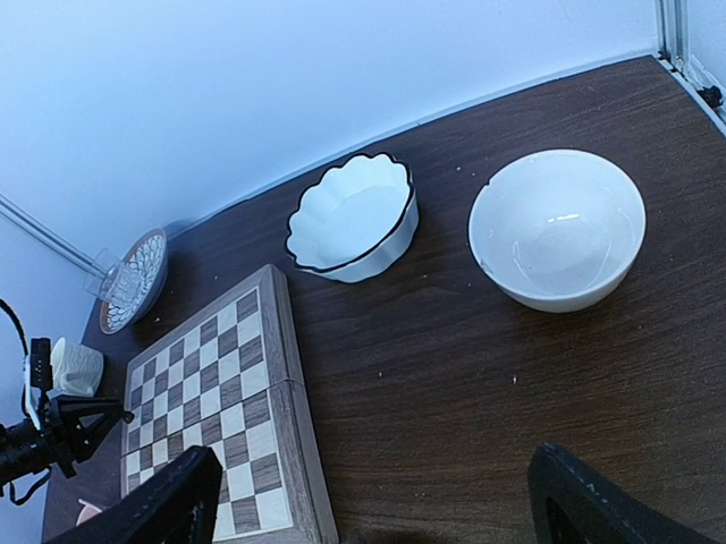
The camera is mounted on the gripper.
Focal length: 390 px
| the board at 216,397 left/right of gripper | Left. |
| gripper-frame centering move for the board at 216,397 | 0.152 m left / 0.165 m down. |
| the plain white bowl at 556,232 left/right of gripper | Right. |
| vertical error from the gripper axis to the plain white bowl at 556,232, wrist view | 0.008 m up. |
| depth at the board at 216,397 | 0.343 m. |
